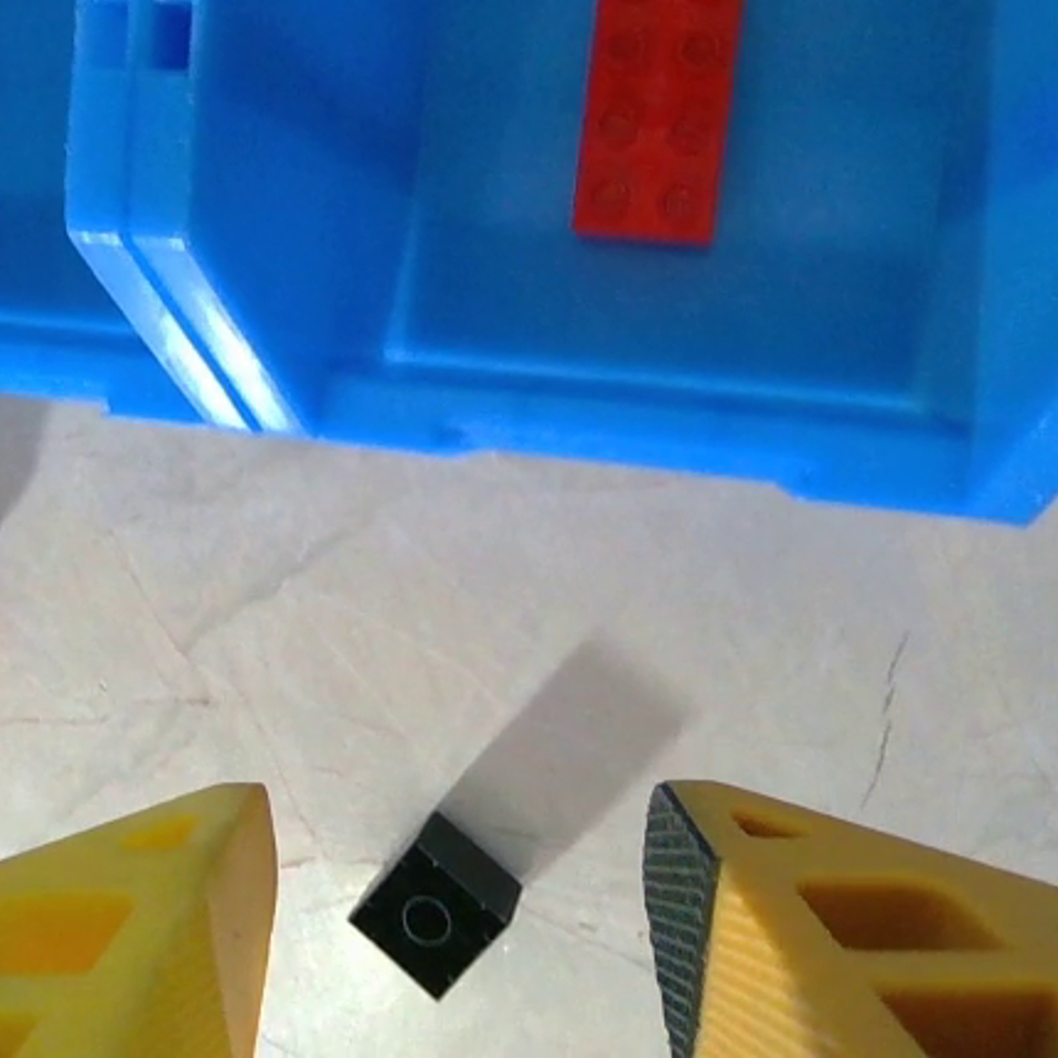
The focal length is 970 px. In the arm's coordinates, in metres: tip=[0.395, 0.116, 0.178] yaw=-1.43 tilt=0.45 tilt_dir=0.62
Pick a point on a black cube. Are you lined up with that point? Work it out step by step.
Black cube: at (436, 906)
Going straight down, the gripper lands at: (597, 569)
Error right in the image ~ -0.040 m
Error up in the image ~ -0.085 m
Image right, in the arm's axes = (cos(yaw), sin(yaw)) = (cos(-1.43), sin(-1.43)) = (0.140, -0.990)
Image up, in the arm's axes = (-sin(yaw), cos(yaw)) = (0.990, 0.140)
Move = error right * image right + error up * image up = -0.040 * (0.140, -0.990) + (-0.085) * (0.990, 0.140) = (-0.090, 0.028) m
Goal = tip + move = (0.395, 0.116) + (-0.090, 0.028) = (0.305, 0.144) m
Length of the move = sqrt((-0.090)**2 + 0.028**2) = 0.094 m
Lined up (within 0.02 m)? 0.094 >= 0.02, so no
